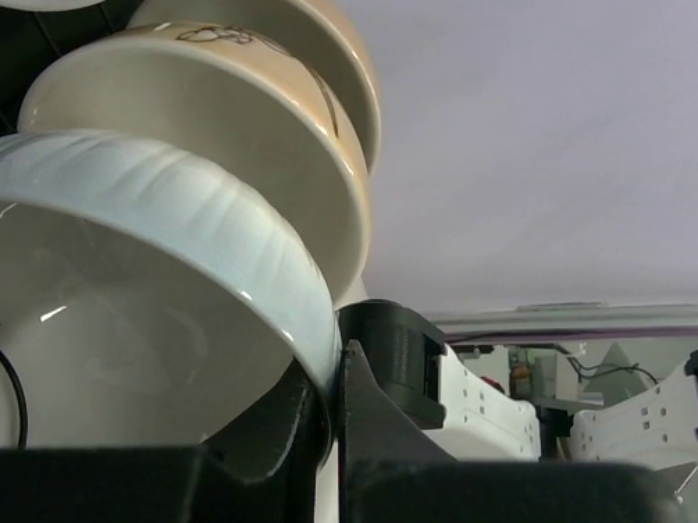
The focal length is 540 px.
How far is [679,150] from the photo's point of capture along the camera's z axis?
0.520 metres

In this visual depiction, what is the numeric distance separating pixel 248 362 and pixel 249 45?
0.316 feet

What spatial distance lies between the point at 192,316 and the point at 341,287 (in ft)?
0.170

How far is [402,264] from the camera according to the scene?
689mm

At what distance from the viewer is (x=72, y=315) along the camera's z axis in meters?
0.170

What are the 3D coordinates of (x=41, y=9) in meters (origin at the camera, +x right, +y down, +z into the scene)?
(-0.085, -0.070, 0.153)

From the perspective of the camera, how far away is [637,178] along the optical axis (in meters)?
0.547

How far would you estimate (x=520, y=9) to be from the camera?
47.2 cm

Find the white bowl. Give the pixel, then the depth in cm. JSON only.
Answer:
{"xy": [113, 270], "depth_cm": 16.7}

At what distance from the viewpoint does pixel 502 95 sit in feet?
1.713

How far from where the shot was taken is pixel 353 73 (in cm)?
21.9

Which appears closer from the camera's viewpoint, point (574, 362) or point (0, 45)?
point (0, 45)

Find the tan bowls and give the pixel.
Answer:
(224, 118)

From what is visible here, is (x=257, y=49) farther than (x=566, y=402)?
No

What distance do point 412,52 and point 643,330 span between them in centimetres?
41.9

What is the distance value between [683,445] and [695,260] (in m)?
0.315

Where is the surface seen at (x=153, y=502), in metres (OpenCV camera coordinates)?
(-0.012, 0.015, 0.034)

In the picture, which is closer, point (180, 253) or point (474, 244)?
point (180, 253)

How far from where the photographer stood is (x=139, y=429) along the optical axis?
17.4cm
